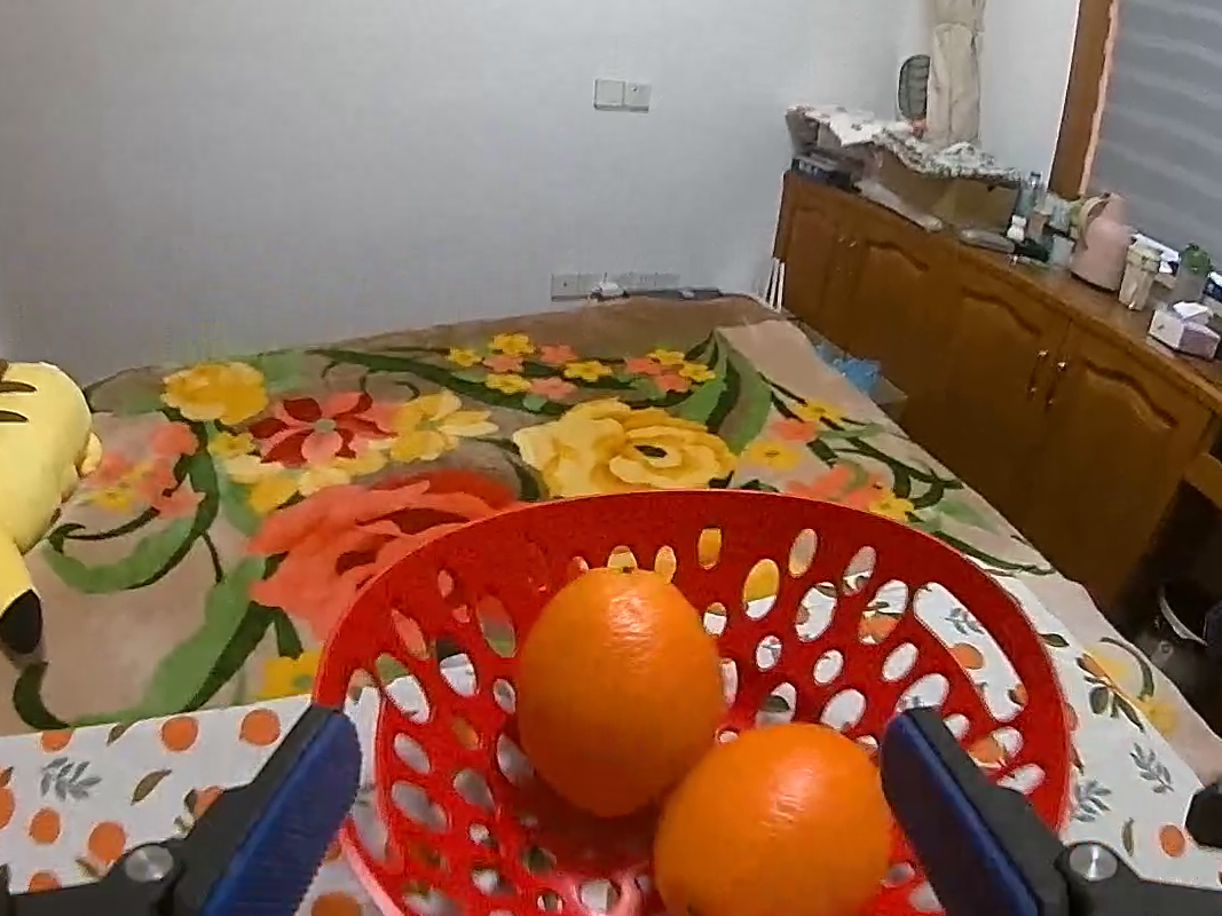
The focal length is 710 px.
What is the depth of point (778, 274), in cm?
226.8
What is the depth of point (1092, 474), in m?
1.260
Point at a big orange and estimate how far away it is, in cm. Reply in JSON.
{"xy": [620, 697], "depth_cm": 22.8}
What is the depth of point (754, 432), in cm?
110.9
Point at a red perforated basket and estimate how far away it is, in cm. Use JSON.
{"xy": [843, 620], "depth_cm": 29.8}
